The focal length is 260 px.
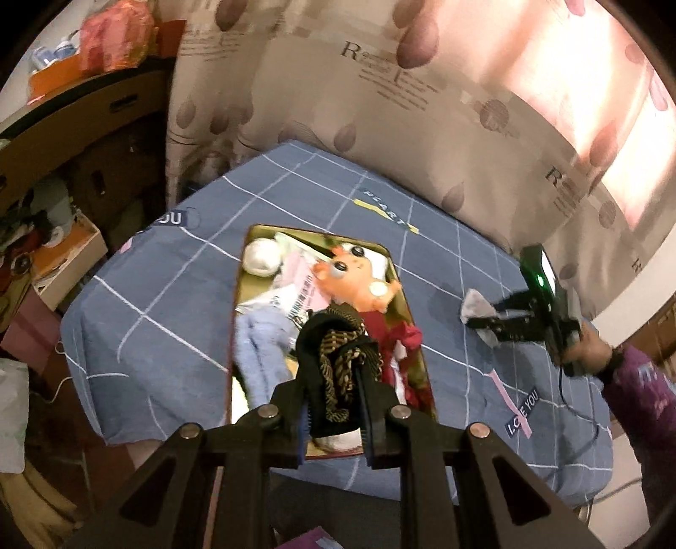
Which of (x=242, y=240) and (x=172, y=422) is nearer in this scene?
(x=172, y=422)

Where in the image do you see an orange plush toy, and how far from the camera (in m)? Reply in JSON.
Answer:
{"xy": [355, 274], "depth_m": 0.254}

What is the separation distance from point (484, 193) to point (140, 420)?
2.356 feet

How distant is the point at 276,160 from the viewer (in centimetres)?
47.4

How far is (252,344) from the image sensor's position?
196mm

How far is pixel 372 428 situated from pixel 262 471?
3.4 centimetres

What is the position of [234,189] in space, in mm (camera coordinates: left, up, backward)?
(160, 164, -375)

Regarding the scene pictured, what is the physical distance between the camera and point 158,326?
0.219 m

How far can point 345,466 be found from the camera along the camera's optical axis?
0.198 metres

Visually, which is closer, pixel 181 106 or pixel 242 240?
pixel 242 240

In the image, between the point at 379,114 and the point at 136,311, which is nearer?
the point at 136,311

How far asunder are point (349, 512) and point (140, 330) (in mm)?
266

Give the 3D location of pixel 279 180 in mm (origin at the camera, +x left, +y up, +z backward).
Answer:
(99, 202, -437)

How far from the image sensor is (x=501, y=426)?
268 millimetres

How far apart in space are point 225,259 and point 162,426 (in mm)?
205

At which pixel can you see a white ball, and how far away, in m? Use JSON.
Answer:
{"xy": [262, 257], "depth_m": 0.278}

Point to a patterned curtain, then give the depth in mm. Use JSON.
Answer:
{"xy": [423, 105], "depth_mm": 394}

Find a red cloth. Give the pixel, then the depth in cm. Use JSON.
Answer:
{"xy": [393, 338], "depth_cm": 19.5}

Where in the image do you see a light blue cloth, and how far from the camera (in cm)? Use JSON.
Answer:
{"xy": [262, 346], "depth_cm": 19.2}

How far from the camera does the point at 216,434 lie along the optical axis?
6.3cm

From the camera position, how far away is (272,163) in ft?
1.516

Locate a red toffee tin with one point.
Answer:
(321, 231)

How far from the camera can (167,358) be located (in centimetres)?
20.5
